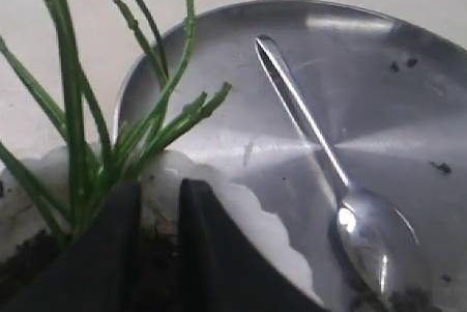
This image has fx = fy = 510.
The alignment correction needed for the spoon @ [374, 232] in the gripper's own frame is 104mm right and 85mm down.
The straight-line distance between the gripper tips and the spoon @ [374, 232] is 172mm.
